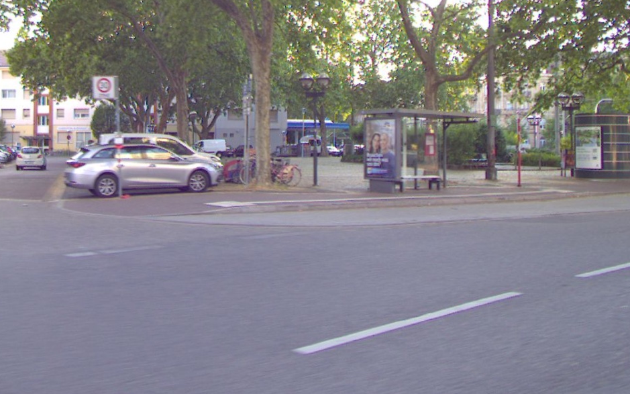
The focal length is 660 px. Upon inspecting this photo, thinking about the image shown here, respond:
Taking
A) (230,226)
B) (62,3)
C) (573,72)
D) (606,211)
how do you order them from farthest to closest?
(573,72) > (62,3) > (606,211) > (230,226)

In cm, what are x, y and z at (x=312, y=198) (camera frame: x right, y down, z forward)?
(-9, 2, 1602)

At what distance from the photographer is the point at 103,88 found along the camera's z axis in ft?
55.5

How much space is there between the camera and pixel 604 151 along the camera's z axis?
30200 millimetres

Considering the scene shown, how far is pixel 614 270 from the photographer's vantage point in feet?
25.9

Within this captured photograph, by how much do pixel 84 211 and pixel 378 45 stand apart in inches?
2642

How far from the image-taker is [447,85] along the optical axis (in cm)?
7738

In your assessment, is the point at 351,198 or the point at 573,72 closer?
the point at 351,198

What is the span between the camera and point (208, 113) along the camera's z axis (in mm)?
77978

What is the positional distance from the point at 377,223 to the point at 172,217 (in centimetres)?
351

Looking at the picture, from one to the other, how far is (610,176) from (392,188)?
1373cm

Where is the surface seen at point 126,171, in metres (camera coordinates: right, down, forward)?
(-5.24, -0.65, 17.83)

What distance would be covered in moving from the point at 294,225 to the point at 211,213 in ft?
7.07

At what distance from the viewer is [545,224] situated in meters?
12.1

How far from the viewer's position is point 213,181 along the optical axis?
2026 cm

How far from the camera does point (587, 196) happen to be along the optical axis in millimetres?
20601

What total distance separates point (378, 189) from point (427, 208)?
3.62 m

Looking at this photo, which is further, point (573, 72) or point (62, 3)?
point (573, 72)

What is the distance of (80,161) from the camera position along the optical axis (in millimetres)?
17292

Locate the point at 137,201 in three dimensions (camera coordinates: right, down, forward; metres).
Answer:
(-3.82, 0.10, 13.93)

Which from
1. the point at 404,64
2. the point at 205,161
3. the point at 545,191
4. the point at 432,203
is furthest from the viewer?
the point at 404,64

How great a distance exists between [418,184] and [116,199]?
10.2 m
